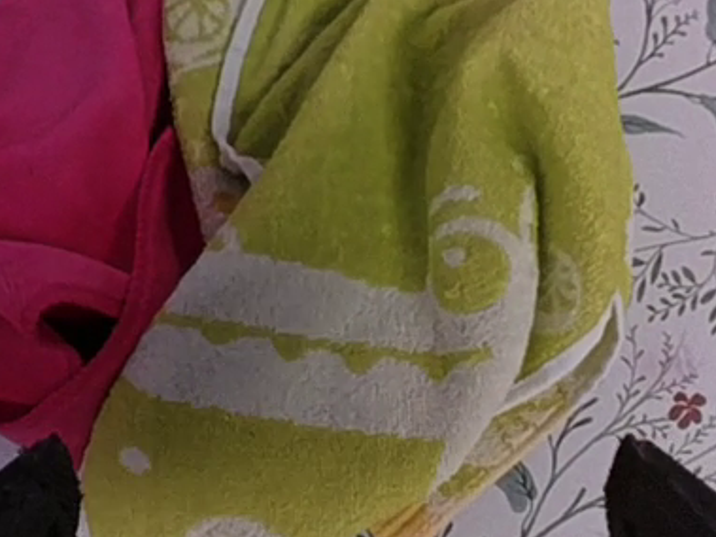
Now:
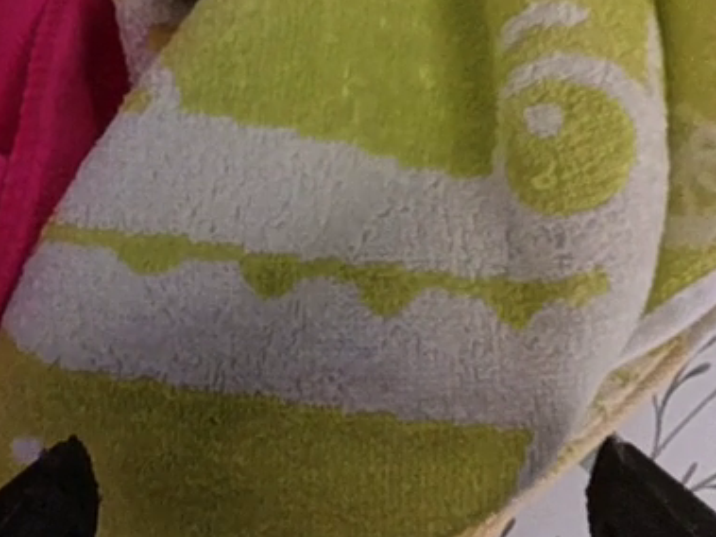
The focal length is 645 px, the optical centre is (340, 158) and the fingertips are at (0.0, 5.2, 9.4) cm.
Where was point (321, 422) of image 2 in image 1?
[318, 436]
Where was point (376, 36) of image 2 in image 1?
[355, 207]
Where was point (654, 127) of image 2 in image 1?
[523, 259]
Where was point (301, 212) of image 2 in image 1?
[308, 311]
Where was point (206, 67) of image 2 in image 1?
[256, 227]
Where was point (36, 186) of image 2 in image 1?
[146, 290]
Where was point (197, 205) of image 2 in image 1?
[248, 305]
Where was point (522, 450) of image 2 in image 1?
[439, 454]
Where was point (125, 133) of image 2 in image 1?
[208, 263]
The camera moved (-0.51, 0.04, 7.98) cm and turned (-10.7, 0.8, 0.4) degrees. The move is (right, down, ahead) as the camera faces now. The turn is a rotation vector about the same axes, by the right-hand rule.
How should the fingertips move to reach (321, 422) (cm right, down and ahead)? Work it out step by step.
In image 1: (318, 436)
Lens distortion: too large to triangulate
Depth ~ 10.5 cm
Right of the camera ~ -0.3 cm
Down from the camera ~ 4.6 cm
Offset = (right, down, depth) - fingertips = (-0.3, 4.6, 10.5) - (0.0, 5.2, 9.4) = (-0.3, -0.6, 1.1) cm
Between the fingers? maybe
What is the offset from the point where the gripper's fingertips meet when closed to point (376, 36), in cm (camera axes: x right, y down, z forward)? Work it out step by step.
In image 1: (355, 207)
Lens distortion: small
Corrected for the turn = (355, 207) rotated by (10.7, -0.8, -0.4) degrees = (346, 86)
Disparity in y = 86 - 36 = 50 px
Pixels from centre = 86 - 158 = -72 px
Depth = (focal length * move down - pixels from centre * move ahead) / disparity = (645 * 0.04 - (-72) * 7.98) / 50 = (25.8 - (-574.56)) / 50 = 600.36 / 50 = 12.0 cm
Right of the camera = (x - centre x) * depth / focal length = (376 - 340) * 12.0 / 645 = 0.7 cm
Down from the camera = (y - centre y) * depth / focal length = (36 - 158) * 12.0 / 645 = -2.3 cm
Offset = (right, down, depth) - fingertips = (0.7, -2.3, 12.0) - (0.0, 5.2, 9.4) = (0.7, -7.5, 2.6) cm
Between the fingers? no
